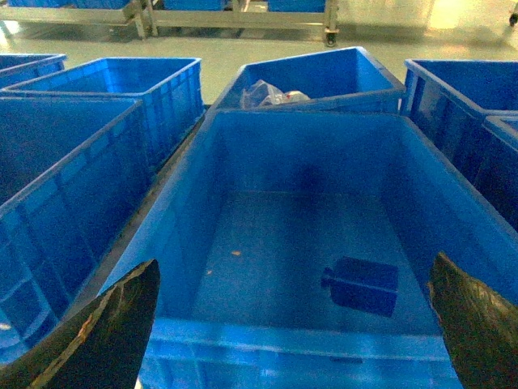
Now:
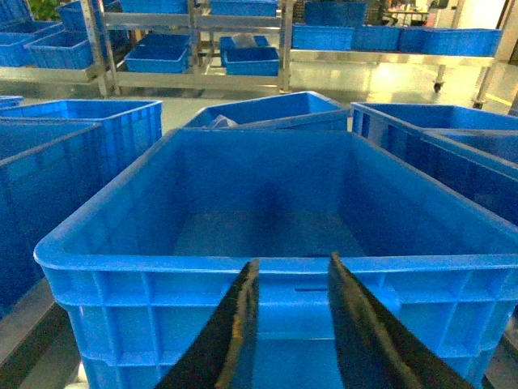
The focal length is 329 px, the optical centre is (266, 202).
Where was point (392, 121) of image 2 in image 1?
[450, 95]
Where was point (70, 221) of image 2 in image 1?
[121, 265]
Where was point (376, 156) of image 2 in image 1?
[427, 156]
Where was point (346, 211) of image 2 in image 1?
[388, 200]
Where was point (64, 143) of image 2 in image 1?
[108, 133]
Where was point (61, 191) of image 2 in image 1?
[109, 179]
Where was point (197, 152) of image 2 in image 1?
[236, 134]
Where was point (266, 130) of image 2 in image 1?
[309, 113]
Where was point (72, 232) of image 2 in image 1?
hidden
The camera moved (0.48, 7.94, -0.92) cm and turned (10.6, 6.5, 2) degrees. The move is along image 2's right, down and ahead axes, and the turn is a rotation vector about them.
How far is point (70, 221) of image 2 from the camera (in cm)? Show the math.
Same point in image 1: (121, 265)
Lens distortion: small
Without the rotation = (121, 265) rotated by (-10.6, -6.5, -2) degrees = (67, 344)
Parallax in y = 344 - 221 = 123 px
Pixels from centre = 344 - 202 = 142 px
Depth = (focal length × move down - pixels from centre × move ahead) / parallax = (329 × 7.94 - 142 × (-0.92)) / 123 = (2612.26 - (-130.64)) / 123 = 2742.9 / 123 = 22.3 cm
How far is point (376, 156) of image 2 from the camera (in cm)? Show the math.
Same point in image 1: (427, 156)
Lens distortion: small
Without the rotation = (427, 156) rotated by (-10.6, -6.5, -2) degrees = (381, 213)
Parallax in y = 213 - 156 = 57 px
Pixels from centre = 213 - 202 = 11 px
Depth = (focal length × move down - pixels from centre × move ahead) / parallax = (329 × 7.94 - 11 × (-0.92)) / 57 = (2612.26 - (-10.12)) / 57 = 2622.38 / 57 = 46.0 cm
